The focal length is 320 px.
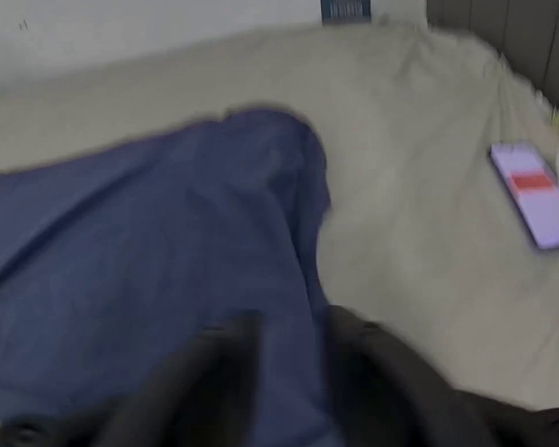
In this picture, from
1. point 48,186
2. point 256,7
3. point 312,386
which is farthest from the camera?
point 256,7

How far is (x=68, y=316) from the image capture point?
0.963 feet

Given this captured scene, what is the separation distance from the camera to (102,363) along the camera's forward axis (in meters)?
0.26

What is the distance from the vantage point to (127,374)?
9.94 inches

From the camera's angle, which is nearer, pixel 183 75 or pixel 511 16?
pixel 511 16

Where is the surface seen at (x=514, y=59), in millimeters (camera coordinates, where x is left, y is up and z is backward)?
(-466, 306, -469)

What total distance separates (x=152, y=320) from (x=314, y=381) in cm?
15.6

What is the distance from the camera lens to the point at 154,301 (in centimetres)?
29.8

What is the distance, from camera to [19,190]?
1.489ft

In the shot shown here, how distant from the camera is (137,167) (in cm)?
43.7

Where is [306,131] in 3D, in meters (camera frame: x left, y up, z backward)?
(-0.035, 0.123, -0.421)

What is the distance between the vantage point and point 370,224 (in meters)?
0.33

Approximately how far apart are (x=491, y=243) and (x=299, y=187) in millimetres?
218

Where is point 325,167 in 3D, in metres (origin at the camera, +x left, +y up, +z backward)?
(-0.056, 0.068, -0.387)

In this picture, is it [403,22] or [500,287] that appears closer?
[500,287]

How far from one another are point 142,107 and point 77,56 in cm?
79.2

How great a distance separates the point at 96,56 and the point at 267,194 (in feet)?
3.78

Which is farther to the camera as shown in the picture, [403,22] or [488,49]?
[403,22]

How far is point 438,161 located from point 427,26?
609 mm

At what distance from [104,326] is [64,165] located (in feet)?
1.13

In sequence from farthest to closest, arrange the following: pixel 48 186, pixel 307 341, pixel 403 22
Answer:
pixel 403 22 → pixel 48 186 → pixel 307 341

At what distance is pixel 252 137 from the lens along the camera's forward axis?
0.41 meters

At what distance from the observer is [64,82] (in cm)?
89.2
